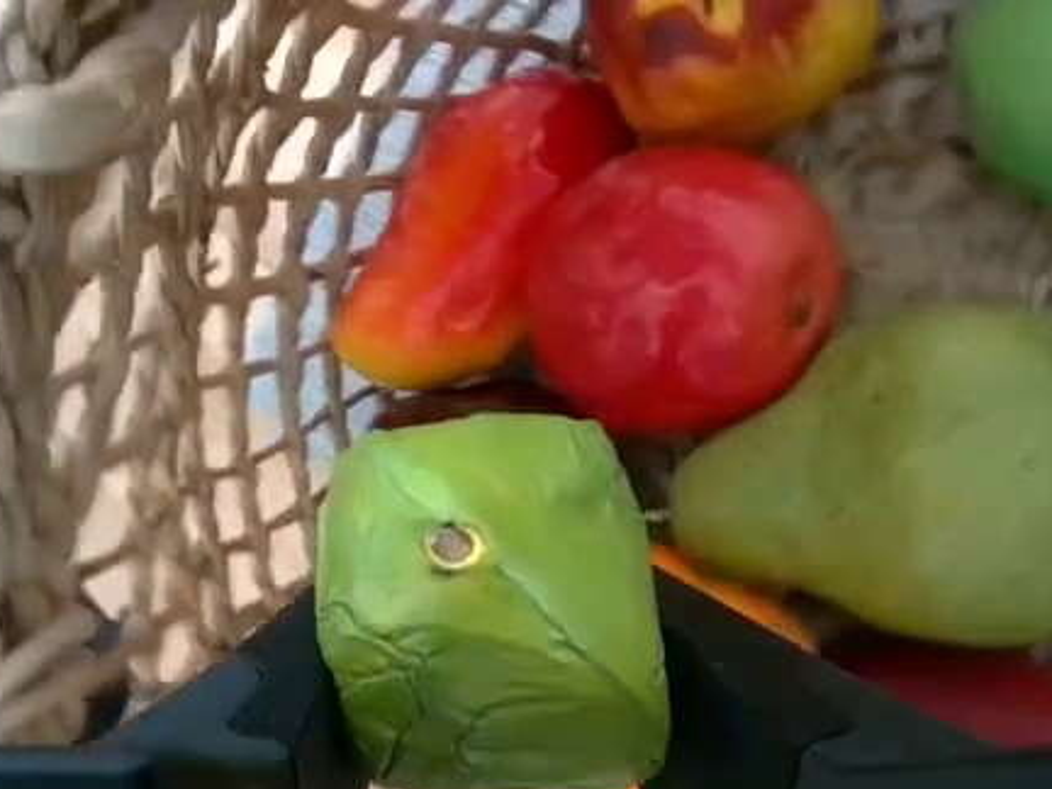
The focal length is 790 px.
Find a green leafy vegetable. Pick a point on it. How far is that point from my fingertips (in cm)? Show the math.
Where the fingertips would meet: at (502, 579), depth ≈ 10.9 cm
Green leafy vegetable: at (488, 605), depth ≈ 7.1 cm
Forward = object depth - fingertip depth = 7.1 - 10.9 = -3.8 cm
Right of the fingertips ≈ -0.5 cm
Down from the fingertips ≈ -0.4 cm
Total distance = √(forward² + right² + down²) = √((-3.8)² + (-0.5)² + (-0.4)²) = 3.9 cm
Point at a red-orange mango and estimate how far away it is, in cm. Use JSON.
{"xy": [444, 225], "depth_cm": 23.0}
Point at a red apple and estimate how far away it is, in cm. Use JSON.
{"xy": [680, 288], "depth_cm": 18.7}
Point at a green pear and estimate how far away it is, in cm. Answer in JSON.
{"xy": [931, 476], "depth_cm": 16.0}
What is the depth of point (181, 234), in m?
0.180
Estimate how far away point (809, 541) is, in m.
0.177
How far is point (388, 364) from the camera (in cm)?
24.2
